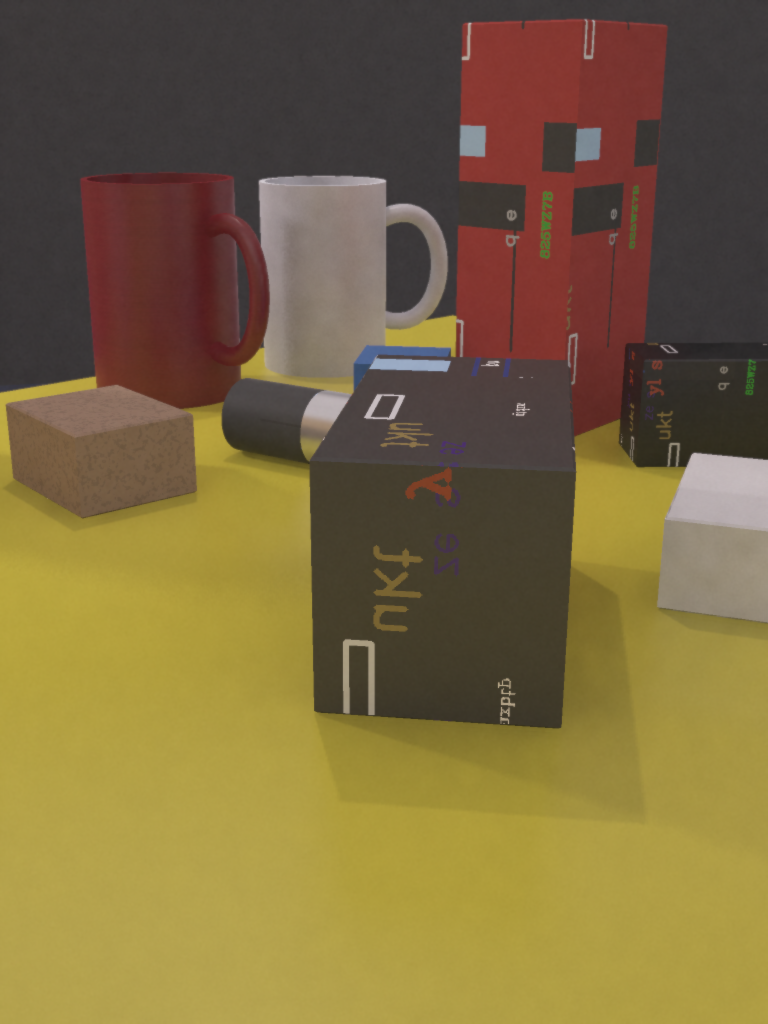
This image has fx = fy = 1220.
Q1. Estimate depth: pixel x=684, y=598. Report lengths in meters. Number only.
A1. 0.388

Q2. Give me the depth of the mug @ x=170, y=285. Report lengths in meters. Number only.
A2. 0.606

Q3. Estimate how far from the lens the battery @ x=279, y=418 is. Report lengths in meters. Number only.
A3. 0.525

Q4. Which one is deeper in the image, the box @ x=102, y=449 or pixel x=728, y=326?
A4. pixel x=728, y=326

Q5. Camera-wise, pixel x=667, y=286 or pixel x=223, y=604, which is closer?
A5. pixel x=223, y=604

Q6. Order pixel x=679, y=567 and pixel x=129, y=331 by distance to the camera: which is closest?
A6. pixel x=679, y=567

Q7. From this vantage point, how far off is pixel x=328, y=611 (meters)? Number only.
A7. 0.316

